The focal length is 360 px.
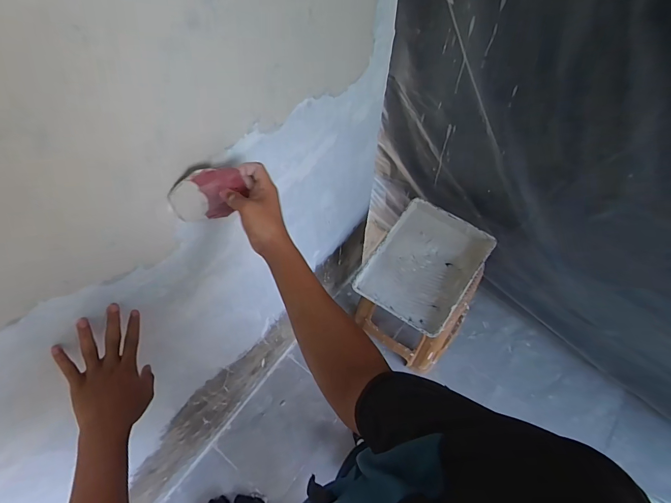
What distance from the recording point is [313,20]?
1.639 ft

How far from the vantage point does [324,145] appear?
0.715 meters

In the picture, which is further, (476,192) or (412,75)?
(476,192)

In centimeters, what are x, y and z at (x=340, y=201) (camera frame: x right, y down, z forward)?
(1.3, -13.2, 95.7)

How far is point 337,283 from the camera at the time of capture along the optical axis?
1.416m

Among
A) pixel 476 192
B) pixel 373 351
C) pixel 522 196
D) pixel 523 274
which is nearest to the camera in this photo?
pixel 373 351

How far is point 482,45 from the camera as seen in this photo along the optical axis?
67.7 centimetres

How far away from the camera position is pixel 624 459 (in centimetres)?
122.2

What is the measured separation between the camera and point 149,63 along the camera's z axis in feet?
1.174

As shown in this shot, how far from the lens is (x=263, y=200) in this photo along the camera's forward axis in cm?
46.6

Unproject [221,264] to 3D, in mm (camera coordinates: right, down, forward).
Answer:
(-211, 24, 673)

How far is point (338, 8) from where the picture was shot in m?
0.524

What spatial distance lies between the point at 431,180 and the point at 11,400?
104.2 centimetres

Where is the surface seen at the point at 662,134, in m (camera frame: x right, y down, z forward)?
(0.482, -0.172, 0.535)

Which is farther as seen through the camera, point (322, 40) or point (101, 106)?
point (322, 40)

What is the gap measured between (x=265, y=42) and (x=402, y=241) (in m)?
0.720

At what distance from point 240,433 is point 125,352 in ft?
2.968

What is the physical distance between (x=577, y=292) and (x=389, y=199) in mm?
671

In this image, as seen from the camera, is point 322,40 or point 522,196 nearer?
point 322,40

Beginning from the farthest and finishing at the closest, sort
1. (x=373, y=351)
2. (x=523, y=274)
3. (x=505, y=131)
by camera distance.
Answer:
(x=523, y=274) → (x=505, y=131) → (x=373, y=351)

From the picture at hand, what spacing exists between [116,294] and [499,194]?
0.889 metres

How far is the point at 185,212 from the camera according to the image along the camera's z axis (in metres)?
0.502

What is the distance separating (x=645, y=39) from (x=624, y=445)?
1.273 meters
